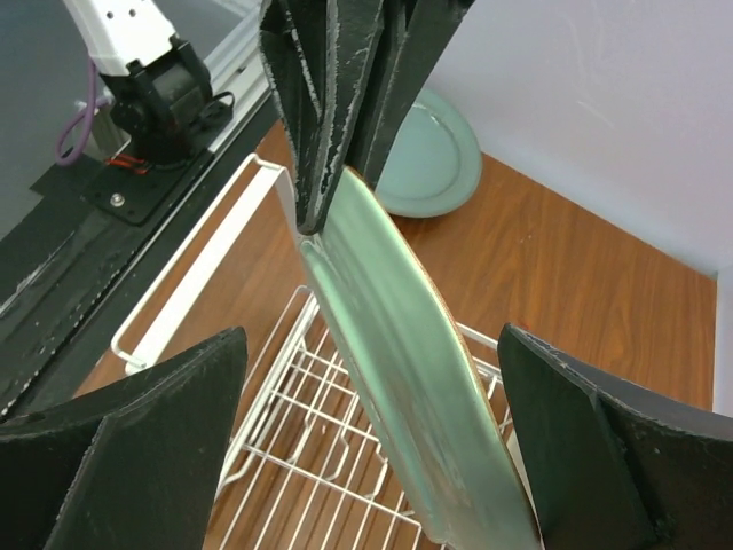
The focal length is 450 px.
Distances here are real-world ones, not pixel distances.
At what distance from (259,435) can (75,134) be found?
0.40 meters

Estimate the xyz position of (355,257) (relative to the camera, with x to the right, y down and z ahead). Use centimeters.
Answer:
(-0.6, -0.7, 13.4)

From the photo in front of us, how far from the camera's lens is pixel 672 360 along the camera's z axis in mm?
619

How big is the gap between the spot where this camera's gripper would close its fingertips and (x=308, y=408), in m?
0.33

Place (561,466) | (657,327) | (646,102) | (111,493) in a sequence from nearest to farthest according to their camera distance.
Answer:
(111,493) → (561,466) → (646,102) → (657,327)

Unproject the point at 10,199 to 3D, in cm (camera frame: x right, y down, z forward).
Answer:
(-37.9, -8.5, 46.2)

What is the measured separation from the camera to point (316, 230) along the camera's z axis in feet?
0.49

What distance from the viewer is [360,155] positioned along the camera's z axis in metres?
0.14

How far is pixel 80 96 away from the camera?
20.76 inches

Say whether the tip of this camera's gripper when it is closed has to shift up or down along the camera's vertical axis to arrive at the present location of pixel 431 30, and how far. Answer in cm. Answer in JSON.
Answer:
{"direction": "up", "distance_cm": 9.1}

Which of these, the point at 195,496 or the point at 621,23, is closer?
the point at 195,496

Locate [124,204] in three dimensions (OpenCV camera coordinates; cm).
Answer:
(-27.5, -8.5, 48.8)

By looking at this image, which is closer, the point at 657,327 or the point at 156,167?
the point at 156,167

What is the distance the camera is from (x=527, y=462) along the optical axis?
0.395 ft

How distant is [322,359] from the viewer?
47.7 cm

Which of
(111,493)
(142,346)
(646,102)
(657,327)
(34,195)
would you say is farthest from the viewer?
(657,327)

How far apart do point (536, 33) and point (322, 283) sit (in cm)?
53.9

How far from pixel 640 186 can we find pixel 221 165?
58.8 cm

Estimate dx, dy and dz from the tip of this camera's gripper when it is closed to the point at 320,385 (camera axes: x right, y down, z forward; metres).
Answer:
(-0.056, 0.088, 0.313)

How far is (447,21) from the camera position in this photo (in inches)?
5.10

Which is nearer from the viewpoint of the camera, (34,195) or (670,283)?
(34,195)

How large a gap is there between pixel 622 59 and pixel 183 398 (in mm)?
616

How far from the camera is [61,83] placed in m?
0.53

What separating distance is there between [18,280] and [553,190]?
0.68 metres

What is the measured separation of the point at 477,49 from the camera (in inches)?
23.13

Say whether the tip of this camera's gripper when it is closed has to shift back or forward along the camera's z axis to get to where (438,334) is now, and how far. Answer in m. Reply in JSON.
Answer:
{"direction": "back", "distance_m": 0.036}

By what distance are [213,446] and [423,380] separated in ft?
0.19
